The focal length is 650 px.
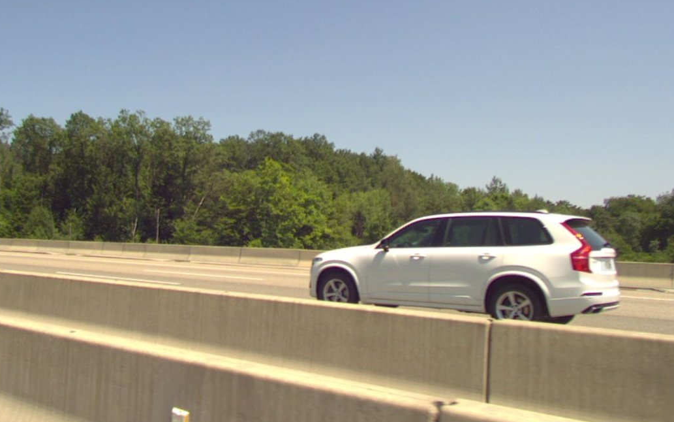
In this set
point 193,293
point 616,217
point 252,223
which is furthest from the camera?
point 252,223

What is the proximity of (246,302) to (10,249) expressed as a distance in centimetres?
2618

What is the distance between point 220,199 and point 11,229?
139 ft

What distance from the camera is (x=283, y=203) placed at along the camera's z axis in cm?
6782

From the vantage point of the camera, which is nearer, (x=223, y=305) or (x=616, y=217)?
(x=616, y=217)

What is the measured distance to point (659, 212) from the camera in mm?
8994

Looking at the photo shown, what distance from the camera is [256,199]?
7675cm

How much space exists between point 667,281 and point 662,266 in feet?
0.60

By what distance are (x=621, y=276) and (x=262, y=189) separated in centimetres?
6685

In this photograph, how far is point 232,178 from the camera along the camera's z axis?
77983 mm

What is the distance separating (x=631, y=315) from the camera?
346 inches

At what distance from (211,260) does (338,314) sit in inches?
841

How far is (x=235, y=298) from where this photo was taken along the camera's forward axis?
1381 cm

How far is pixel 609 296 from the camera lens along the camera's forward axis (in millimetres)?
8956

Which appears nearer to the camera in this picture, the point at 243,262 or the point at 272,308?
the point at 272,308

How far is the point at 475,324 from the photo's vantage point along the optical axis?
421 inches

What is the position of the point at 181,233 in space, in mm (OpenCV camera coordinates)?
(-19180, 2699, 78009)

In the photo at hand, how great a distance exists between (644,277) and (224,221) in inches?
2738

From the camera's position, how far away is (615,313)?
29.2ft

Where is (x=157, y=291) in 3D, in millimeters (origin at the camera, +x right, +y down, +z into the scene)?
(-4260, 1852, 14934)

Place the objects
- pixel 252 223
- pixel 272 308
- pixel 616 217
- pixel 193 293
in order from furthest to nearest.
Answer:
pixel 252 223 → pixel 193 293 → pixel 272 308 → pixel 616 217

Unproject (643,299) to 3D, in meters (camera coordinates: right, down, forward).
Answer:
(3.72, 1.07, 8.73)

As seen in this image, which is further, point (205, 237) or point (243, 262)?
point (205, 237)
